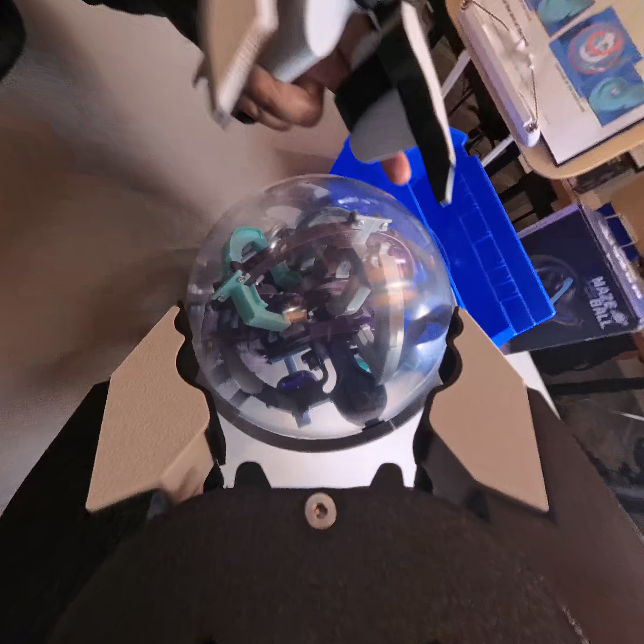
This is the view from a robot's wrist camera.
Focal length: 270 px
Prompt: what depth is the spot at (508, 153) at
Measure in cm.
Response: 163.3 cm.

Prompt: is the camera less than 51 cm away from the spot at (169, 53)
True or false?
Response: True.

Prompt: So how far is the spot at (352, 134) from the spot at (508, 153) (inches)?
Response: 80.0 in.

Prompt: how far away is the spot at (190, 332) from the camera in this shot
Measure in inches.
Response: 4.5 in.

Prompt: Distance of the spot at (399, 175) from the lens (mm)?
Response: 189 mm.

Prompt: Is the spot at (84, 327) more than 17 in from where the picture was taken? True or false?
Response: False.

